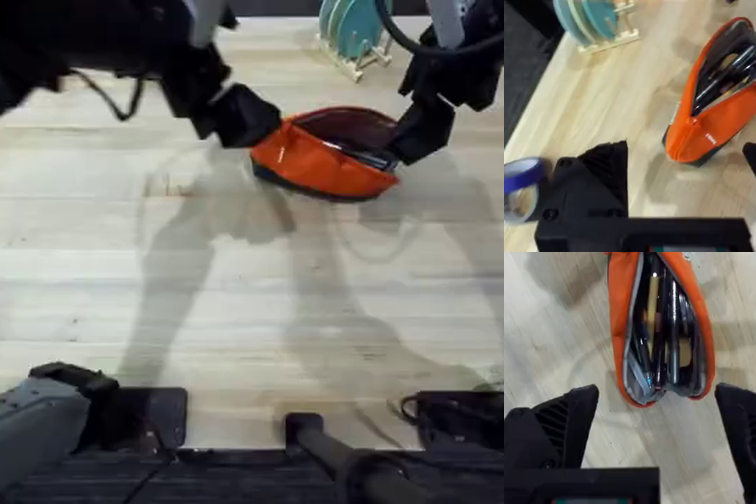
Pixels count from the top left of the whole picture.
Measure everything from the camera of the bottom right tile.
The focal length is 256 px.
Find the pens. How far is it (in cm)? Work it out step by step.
Position in the image: (665, 315)
Edge pixels: (658, 389), (662, 267)
Size in pixels = √((662 - 658)² + (389 - 267)²) = 122 px
Physical size ≈ 13.7 cm
Distance = focal length × physical size / size in pixels = 256 × 13.7 / 122 = 28.7 cm
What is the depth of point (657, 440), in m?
0.372
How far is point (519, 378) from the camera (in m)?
0.352
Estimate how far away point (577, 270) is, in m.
0.319
